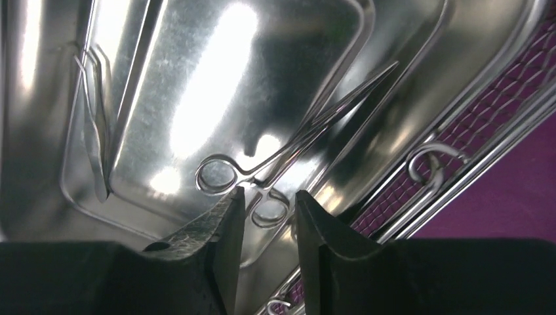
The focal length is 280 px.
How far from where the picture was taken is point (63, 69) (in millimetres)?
147

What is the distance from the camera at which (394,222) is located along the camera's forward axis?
111 mm

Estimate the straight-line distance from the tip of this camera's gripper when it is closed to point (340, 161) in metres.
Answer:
0.047

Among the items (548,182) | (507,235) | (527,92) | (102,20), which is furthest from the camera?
(507,235)

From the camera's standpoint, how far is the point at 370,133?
0.147m

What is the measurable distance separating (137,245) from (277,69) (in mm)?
161

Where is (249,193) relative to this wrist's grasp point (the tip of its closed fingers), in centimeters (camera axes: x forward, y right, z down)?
(3.6, -1.3, 0.3)

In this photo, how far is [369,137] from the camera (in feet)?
0.483

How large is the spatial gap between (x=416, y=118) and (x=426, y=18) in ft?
0.164

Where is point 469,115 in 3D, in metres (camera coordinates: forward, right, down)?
(0.096, 0.067, -0.015)

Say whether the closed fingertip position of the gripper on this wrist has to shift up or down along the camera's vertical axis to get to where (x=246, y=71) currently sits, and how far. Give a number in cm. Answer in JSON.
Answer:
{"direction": "up", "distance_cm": 6.3}

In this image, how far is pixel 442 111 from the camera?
0.336 feet

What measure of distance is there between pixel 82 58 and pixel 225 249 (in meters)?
0.128

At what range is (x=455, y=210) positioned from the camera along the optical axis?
18.8cm

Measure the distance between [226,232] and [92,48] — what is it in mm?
122

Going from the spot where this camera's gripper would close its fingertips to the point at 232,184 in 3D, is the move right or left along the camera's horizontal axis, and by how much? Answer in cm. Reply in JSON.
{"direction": "left", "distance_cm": 2.4}

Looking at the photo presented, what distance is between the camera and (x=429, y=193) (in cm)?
10.3

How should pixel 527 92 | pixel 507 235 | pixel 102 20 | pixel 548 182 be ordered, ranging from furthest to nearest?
pixel 507 235 > pixel 548 182 > pixel 102 20 > pixel 527 92

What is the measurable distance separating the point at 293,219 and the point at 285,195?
0.016m

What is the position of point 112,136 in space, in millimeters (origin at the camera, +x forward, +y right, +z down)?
(169, -97, -15)

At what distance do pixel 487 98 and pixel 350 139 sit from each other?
73mm

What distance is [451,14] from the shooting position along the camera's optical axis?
0.118 m

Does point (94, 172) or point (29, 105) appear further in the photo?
point (94, 172)

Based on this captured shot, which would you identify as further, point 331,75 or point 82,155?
point 82,155

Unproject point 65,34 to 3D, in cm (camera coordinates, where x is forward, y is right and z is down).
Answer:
(13.7, -10.3, -6.2)

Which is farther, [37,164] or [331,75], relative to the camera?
[37,164]

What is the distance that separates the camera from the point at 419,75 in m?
0.127
